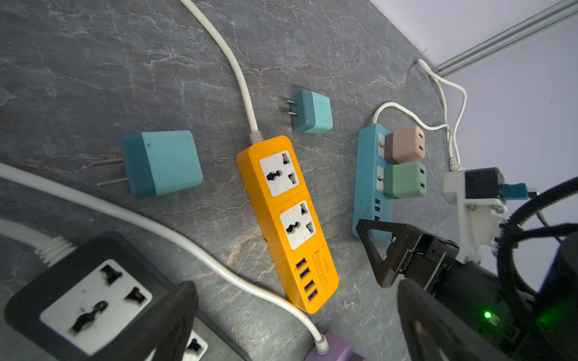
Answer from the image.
A bar sliding in from the right side of the image would reach which one last, the socket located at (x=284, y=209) or the blue power strip?
A) the blue power strip B) the socket
B
Relative to the gripper in the camera image, which side does the blue power strip leave unoccupied, left or right?
A) right B) left
B
If a horizontal line sweeps up the photo from its bottom edge, which would it touch first, the teal plug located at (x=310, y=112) or the socket?
A) the socket B) the teal plug
A
